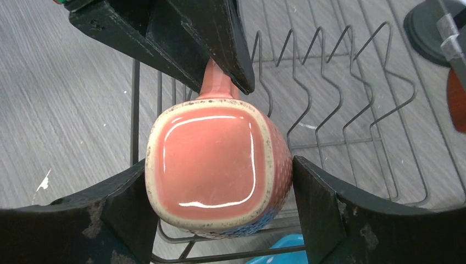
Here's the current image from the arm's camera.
Q: How would the fingertips need to move, in mm along the camera axes x right, y down, z forward, to reach the pinkish-tan mug? Give x, y, z.
A: -2, -8, -64
